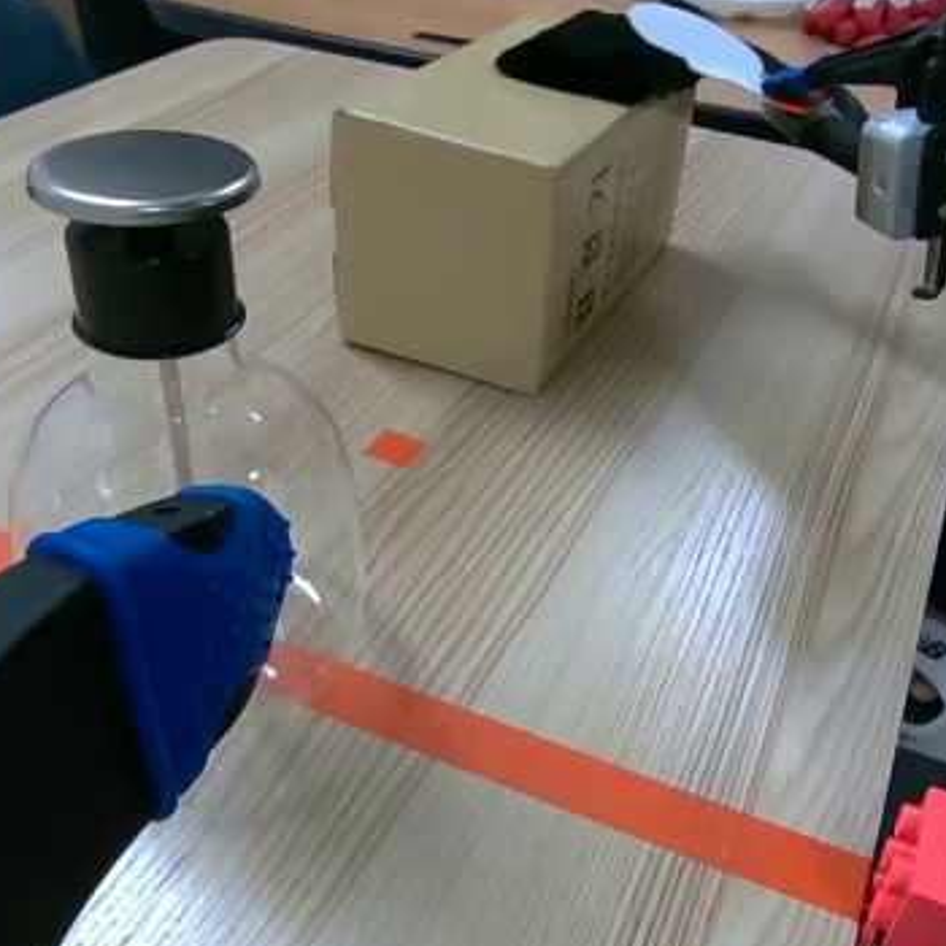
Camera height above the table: 25 centimetres.
